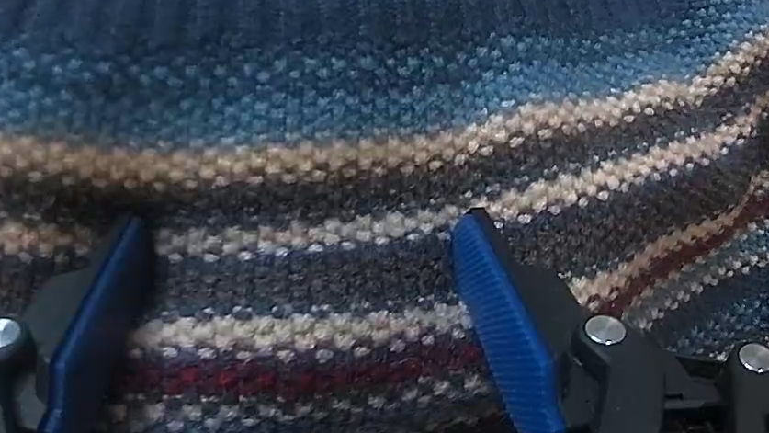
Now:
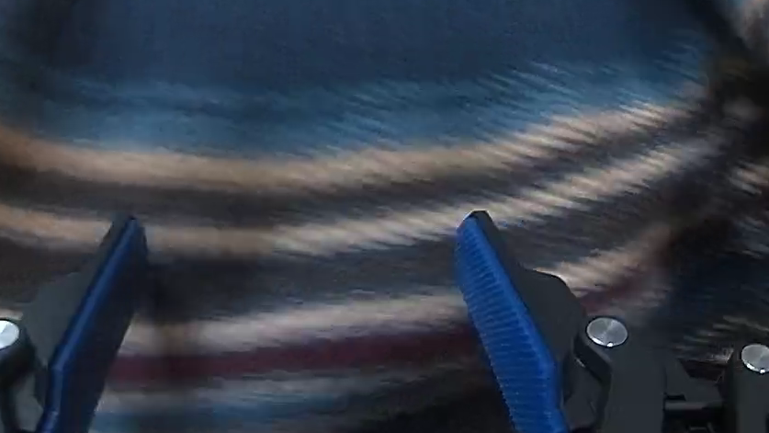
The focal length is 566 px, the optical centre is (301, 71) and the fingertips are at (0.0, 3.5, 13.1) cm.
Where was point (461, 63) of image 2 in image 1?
[429, 33]
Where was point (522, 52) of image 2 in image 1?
[500, 21]
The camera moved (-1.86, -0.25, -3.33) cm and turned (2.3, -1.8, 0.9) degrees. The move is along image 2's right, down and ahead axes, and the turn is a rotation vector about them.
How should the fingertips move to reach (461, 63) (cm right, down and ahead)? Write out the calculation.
In image 1: (429, 33)
Lens distortion: too large to triangulate
Depth by eye ~ 14.9 cm
Right of the camera = (x - centre x) * depth / focal length = (461 - 301) * 14.9 / 566 = 4.2 cm
Down from the camera = (y - centre y) * depth / focal length = (63 - 71) * 14.9 / 566 = -0.2 cm
Offset = (right, down, depth) - fingertips = (4.2, -0.2, 14.9) - (0.0, 3.5, 13.1) = (4.2, -3.7, 1.8) cm
Between the fingers? no
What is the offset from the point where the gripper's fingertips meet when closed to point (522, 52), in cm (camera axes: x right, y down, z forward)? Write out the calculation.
In image 1: (500, 21)
Lens distortion: too large to triangulate
Depth by eye ~ 15.3 cm
Right of the camera ~ 6.3 cm
Down from the camera ~ -0.5 cm
Offset = (right, down, depth) - fingertips = (6.3, -0.5, 15.3) - (0.0, 3.5, 13.1) = (6.3, -4.0, 2.2) cm
Between the fingers? no
